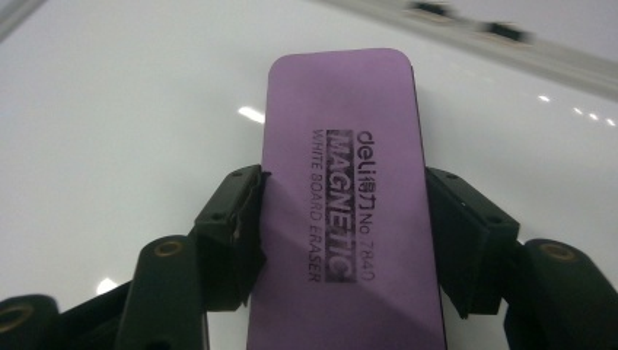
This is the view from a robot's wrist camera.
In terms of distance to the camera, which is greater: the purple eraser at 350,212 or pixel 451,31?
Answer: pixel 451,31
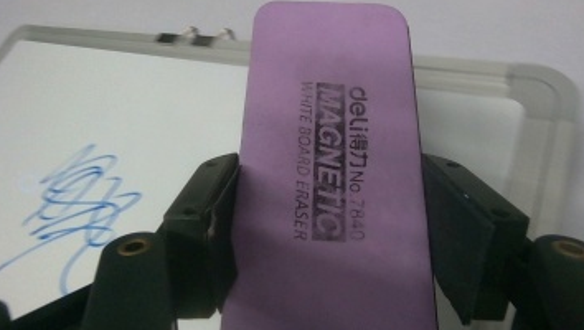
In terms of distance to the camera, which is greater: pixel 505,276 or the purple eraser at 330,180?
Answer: purple eraser at 330,180
